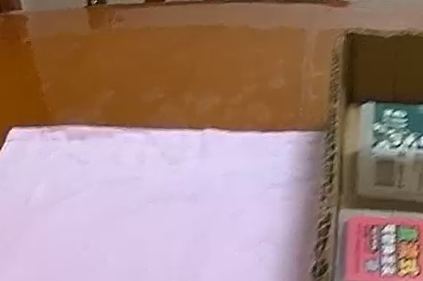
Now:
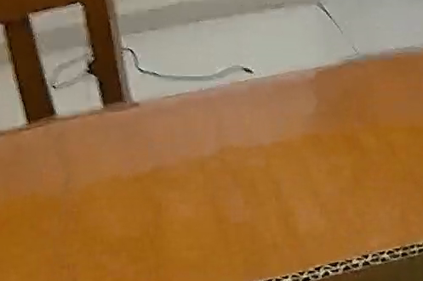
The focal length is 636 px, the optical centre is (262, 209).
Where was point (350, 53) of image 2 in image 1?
out of view
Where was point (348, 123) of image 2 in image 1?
out of view
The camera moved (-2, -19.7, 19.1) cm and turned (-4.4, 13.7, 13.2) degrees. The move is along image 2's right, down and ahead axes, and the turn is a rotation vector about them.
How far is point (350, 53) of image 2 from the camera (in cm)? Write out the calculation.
Match in image 1: out of view, so can't triangulate
Depth by eye: about 183.7 cm
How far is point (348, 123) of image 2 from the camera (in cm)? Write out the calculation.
Match in image 1: out of view, so can't triangulate
Depth by eye: about 40.8 cm
